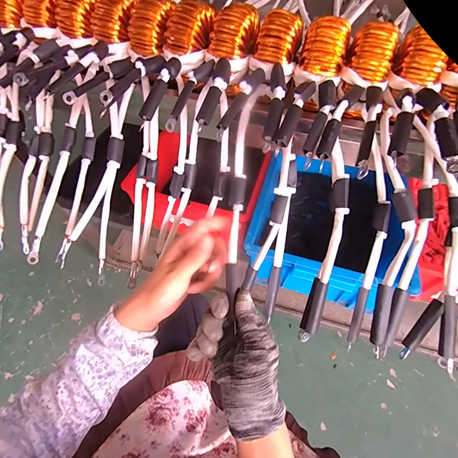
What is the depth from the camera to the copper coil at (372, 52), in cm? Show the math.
Opposite edges: (385, 21), (365, 81)
Physical span across the line of sight ≈ 7.1 cm
Apparent span = √((385 − 365)² + (81 − 21)²) = 63 px
Focal length ≈ 270 px
Distance from the camera = focal length × physical span / apparent span = 270 × 7.1 / 63 = 30.4 cm
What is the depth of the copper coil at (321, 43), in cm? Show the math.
Opposite edges: (332, 15), (317, 76)
Physical span across the line of sight ≈ 6.9 cm
Apparent span = √((332 − 317)² + (76 − 15)²) = 63 px
Distance from the camera = focal length × physical span / apparent span = 270 × 6.9 / 63 = 29.6 cm
